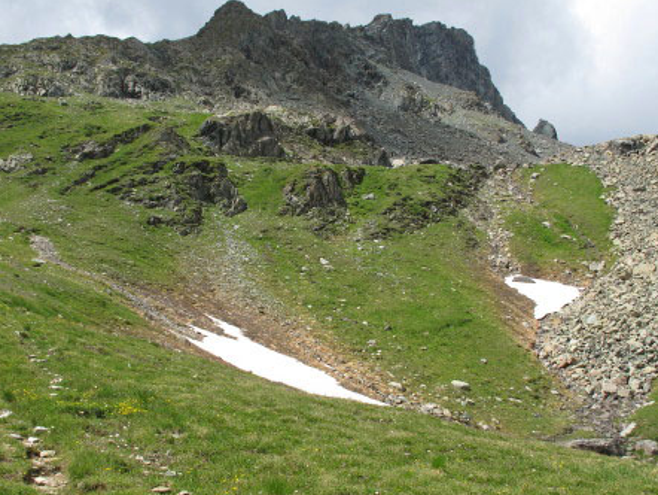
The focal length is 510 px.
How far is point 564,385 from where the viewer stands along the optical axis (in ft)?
131

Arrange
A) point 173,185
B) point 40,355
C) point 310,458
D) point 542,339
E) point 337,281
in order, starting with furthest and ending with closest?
point 173,185 → point 337,281 → point 542,339 → point 40,355 → point 310,458

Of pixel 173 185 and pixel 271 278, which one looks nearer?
pixel 271 278

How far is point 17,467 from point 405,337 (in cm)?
3579

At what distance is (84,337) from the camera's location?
95.4 ft

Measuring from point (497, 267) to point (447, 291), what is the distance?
14023 mm

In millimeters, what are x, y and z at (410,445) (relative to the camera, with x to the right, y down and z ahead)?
(3094, 7588, 19450)

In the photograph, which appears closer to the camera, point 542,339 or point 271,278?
point 542,339

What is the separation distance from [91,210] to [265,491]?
65557 millimetres

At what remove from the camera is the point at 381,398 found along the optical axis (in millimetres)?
35267

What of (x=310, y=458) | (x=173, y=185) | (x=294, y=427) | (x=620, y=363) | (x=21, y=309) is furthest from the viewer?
(x=173, y=185)

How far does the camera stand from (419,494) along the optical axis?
1443 cm

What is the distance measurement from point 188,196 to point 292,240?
763 inches

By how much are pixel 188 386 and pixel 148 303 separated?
24.6 m

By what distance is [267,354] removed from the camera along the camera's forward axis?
39.8m

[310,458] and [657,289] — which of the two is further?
[657,289]

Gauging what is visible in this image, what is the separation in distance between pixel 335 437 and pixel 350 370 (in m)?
20.9

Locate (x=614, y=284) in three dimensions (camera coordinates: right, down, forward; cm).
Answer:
(2795, 368, 5138)

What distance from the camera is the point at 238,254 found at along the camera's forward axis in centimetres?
6305

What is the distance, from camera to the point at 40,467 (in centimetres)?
1411

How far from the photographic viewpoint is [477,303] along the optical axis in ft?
171

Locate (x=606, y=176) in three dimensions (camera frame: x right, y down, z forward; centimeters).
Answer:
(4236, -1066, 8075)

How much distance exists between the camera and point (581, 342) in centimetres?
4409
